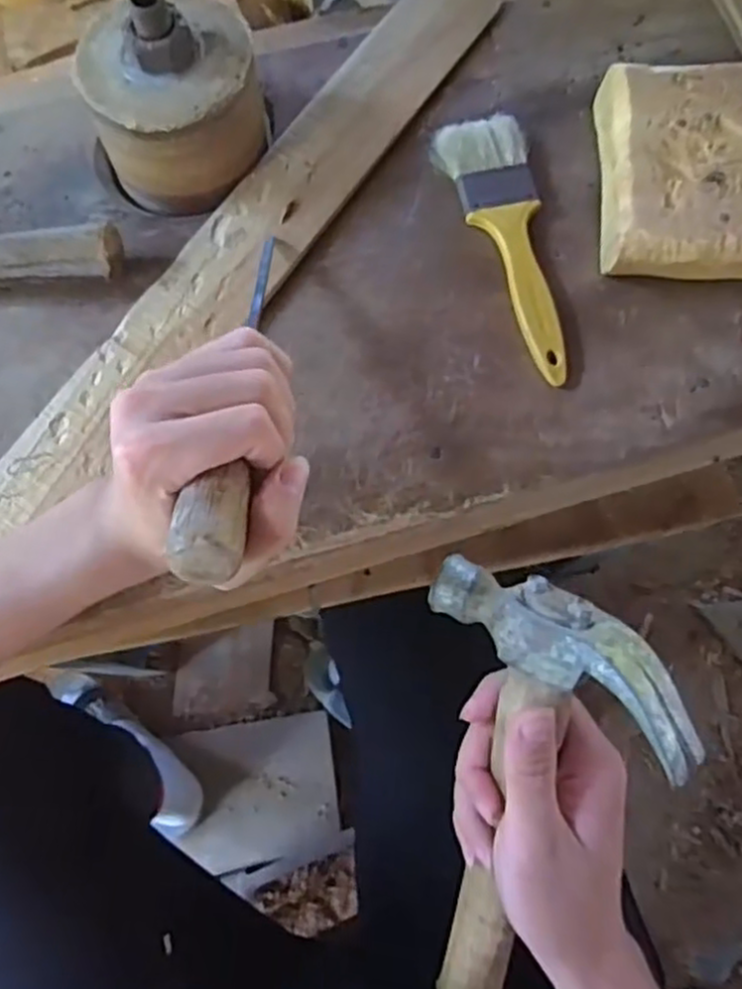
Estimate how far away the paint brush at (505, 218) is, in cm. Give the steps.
Edge pixels: (438, 130), (564, 386)
Real size across the line of sight ≈ 17.1 cm
Size in pixels = √((564 - 438)² + (386 - 130)²) = 285 px
Focal length ≈ 720 px
Distance from the camera = focal length × real size / size in pixels = 720 × 17.1 / 285 = 43.2 cm
